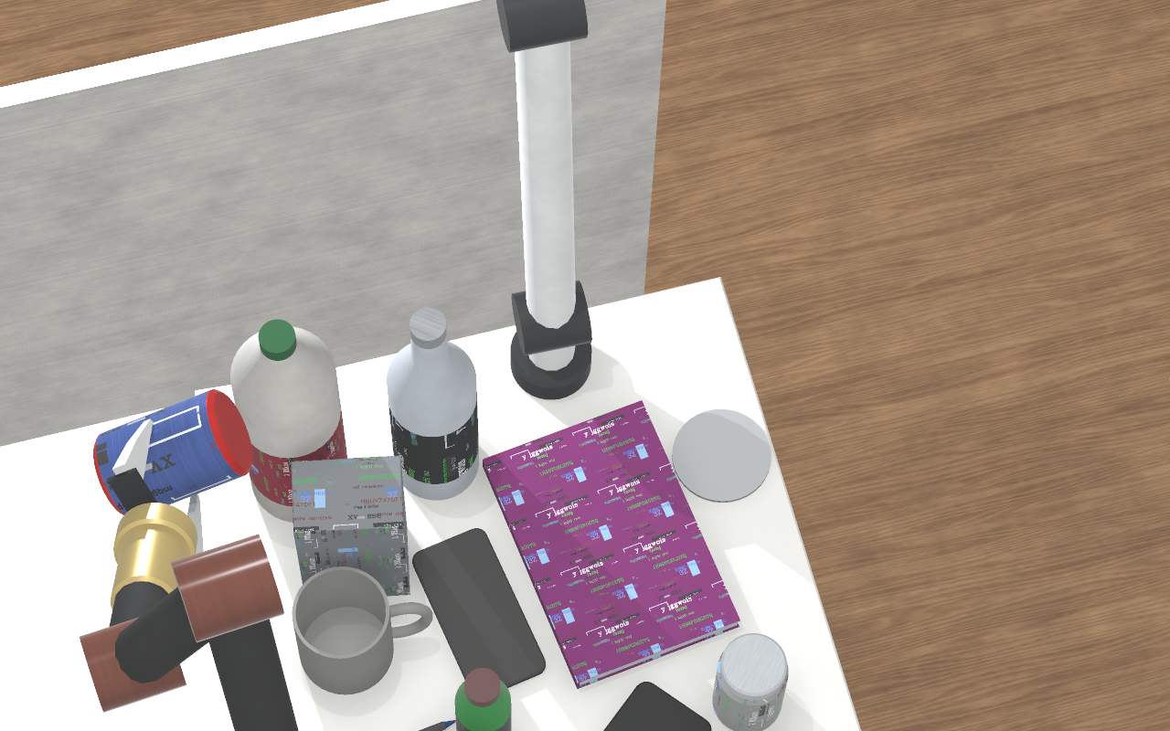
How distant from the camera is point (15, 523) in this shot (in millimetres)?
3029

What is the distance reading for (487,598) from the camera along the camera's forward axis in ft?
9.840

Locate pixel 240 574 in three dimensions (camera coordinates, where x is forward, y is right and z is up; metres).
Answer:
(2.353, -0.237, -0.144)

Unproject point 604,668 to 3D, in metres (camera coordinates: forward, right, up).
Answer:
(2.965, 0.017, -0.263)

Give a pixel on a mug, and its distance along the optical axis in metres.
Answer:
[348, 629], 2.990 metres

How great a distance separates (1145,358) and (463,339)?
130.0 centimetres

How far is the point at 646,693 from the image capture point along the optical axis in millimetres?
2967

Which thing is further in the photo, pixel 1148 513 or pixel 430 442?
pixel 1148 513

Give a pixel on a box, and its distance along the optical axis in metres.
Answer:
(352, 518), 2.853 metres

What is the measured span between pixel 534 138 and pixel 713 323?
45.2 cm

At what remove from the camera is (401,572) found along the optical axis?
2953mm

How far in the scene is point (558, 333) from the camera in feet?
9.779

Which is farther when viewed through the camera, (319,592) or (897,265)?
(897,265)

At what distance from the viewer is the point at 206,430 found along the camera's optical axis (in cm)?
271.3

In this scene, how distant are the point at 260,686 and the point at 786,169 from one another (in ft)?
6.262

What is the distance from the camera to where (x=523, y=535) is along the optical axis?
9.884ft

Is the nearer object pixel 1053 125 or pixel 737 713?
pixel 737 713

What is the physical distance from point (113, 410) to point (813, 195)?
39.62 inches

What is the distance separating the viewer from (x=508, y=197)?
3427 millimetres
